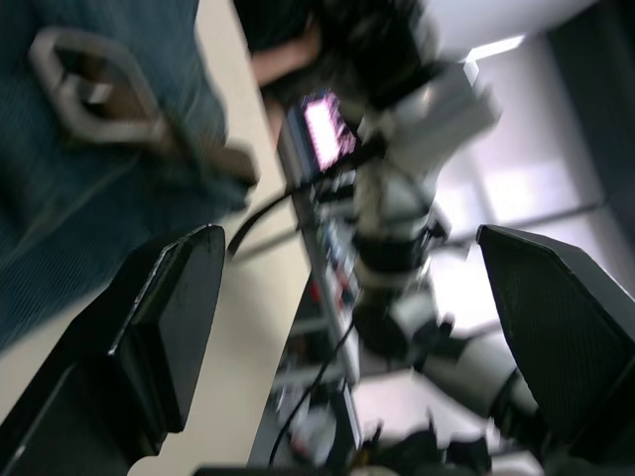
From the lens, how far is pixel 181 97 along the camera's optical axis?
0.222m

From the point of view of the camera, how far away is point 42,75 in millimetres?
126

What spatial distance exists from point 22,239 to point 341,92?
170mm

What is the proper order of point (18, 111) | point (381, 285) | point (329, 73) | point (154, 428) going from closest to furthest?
point (154, 428)
point (18, 111)
point (329, 73)
point (381, 285)

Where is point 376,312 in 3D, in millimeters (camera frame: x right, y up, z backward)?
(54, -70, -363)

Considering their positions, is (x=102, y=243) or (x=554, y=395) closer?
(x=554, y=395)

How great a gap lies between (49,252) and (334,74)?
16.4cm

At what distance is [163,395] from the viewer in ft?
0.212

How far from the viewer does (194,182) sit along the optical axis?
216mm

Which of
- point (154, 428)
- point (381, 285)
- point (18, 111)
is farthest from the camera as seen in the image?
point (381, 285)

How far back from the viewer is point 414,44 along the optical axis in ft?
0.636

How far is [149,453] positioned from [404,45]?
0.199 meters

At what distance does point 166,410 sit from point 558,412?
7.0 centimetres

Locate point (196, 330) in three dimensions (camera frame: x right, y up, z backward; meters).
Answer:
(-0.024, -0.018, -0.075)

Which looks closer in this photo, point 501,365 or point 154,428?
point 154,428

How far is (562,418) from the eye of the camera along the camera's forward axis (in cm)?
6.8

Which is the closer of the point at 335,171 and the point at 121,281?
the point at 121,281

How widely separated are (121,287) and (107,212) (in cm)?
10.7

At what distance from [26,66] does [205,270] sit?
0.104m

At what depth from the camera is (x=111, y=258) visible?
0.507 feet

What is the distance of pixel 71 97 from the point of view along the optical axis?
134 mm

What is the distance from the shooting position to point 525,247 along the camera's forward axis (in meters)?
0.081

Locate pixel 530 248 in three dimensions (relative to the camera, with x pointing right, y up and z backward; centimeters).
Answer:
(4.3, -0.2, -7.9)
